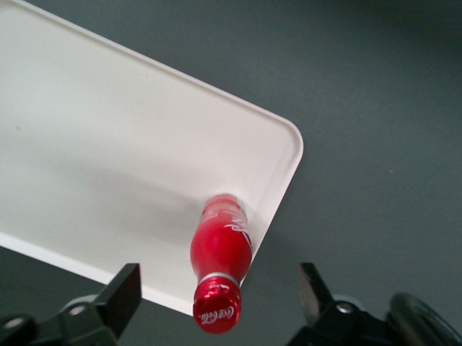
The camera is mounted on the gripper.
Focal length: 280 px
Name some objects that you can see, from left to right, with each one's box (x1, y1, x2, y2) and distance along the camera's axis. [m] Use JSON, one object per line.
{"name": "white plastic tray", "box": [0, 0, 302, 314], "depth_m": 0.305}
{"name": "red coca-cola bottle", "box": [191, 194, 252, 334], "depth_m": 0.195}

